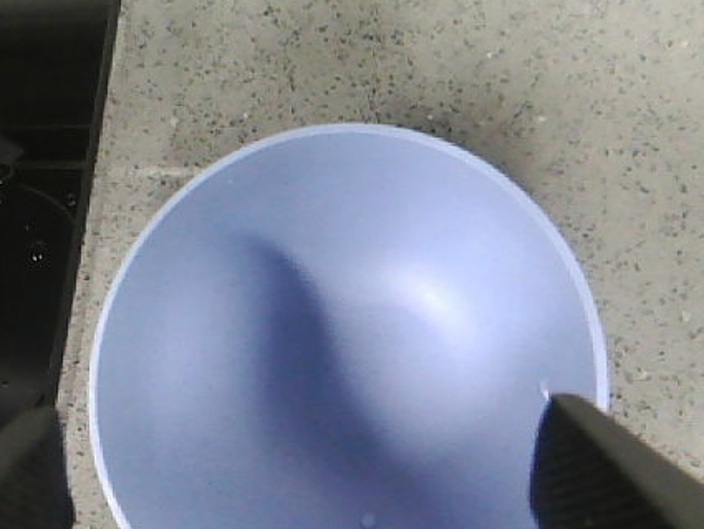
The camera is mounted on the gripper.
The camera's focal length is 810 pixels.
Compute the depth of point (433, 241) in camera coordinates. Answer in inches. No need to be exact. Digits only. 11
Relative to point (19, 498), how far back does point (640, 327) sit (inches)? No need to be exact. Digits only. 8
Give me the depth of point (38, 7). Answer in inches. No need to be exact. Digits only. 15
